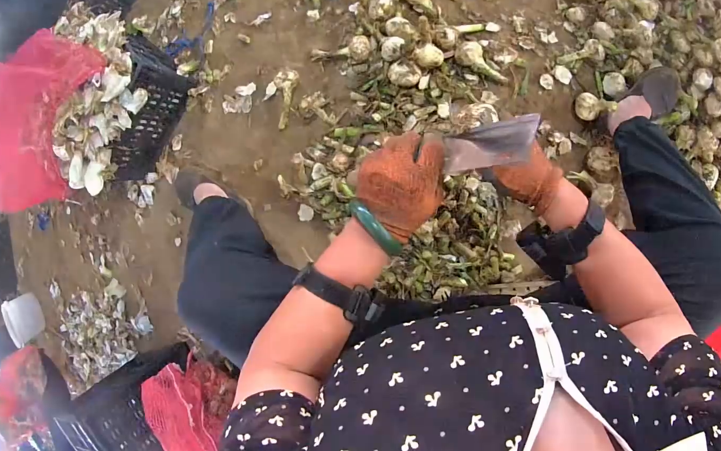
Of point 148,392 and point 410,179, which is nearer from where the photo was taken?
point 410,179

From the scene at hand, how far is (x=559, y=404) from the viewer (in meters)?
0.14

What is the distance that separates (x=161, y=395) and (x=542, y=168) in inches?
24.63

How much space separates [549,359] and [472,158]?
0.588ft

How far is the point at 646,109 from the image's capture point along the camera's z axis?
1.290 ft

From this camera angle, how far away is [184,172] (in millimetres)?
712

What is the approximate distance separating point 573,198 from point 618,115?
34.5 cm

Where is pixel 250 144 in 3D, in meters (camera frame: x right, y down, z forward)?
(-0.242, -0.176, 0.666)

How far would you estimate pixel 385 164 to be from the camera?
0.30 m

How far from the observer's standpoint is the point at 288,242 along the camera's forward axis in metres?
0.68

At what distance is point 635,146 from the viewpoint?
0.36 metres

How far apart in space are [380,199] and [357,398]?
0.19 metres

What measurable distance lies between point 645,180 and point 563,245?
9.69 inches

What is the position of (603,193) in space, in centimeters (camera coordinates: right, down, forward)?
(46.1, -6.7, 49.4)

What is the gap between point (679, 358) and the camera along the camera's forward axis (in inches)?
5.30

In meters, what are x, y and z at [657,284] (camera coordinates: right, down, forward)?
(0.282, 0.054, 0.209)

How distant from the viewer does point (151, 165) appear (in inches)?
28.12

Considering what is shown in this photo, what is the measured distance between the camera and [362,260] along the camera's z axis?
0.32 metres

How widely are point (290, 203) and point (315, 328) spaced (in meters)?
0.40
